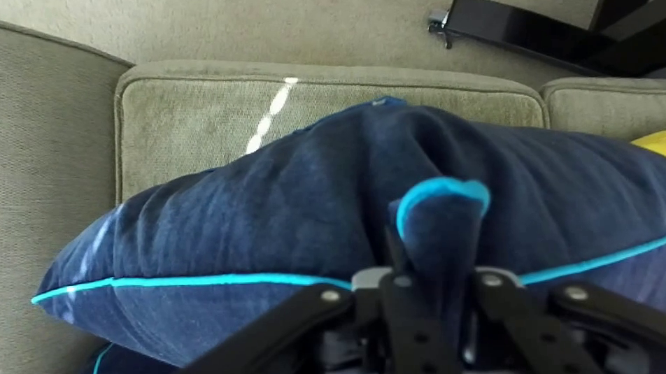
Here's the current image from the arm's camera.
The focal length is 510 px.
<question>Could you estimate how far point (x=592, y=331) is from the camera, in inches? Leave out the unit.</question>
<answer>4.4</answer>
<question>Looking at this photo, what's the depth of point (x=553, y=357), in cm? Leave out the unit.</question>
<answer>9.2</answer>
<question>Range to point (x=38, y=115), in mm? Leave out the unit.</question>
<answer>561</answer>
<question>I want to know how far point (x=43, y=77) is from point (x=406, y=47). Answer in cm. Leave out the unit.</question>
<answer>74.3</answer>
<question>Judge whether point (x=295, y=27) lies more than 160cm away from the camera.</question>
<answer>no</answer>
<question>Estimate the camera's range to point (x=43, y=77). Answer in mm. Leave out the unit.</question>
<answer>571</answer>
